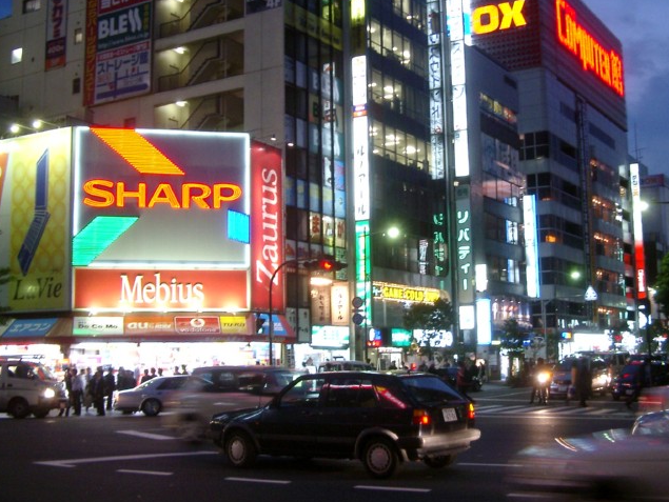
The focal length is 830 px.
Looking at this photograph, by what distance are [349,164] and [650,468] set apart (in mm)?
46440

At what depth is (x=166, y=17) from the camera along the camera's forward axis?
5259 centimetres

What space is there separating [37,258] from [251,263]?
35.9ft

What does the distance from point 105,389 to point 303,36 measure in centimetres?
2726

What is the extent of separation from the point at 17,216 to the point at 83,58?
14116 mm

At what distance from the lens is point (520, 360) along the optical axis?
5640 cm

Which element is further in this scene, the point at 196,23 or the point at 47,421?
the point at 196,23

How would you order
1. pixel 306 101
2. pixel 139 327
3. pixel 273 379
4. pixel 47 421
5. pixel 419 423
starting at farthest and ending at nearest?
pixel 306 101 → pixel 139 327 → pixel 47 421 → pixel 273 379 → pixel 419 423

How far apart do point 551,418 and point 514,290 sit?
4484 centimetres

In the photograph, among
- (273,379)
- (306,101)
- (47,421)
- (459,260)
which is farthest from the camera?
(459,260)

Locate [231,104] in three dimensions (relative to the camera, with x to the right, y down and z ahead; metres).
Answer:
(-6.32, -8.98, 50.90)

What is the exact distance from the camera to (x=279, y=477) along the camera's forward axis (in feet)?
43.4

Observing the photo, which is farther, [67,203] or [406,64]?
[406,64]

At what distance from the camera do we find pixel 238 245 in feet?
143

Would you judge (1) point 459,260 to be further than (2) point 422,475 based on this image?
Yes

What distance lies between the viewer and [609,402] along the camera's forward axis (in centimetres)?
3196

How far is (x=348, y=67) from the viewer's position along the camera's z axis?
5380 centimetres

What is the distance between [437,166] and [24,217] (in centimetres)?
2954

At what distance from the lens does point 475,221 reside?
203 feet

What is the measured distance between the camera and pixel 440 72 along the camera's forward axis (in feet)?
196

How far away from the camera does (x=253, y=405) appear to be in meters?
18.3

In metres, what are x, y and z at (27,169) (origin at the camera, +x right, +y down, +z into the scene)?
(-16.19, -4.29, 44.16)

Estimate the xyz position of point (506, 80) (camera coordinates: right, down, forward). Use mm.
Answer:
(15041, -14945, 72017)
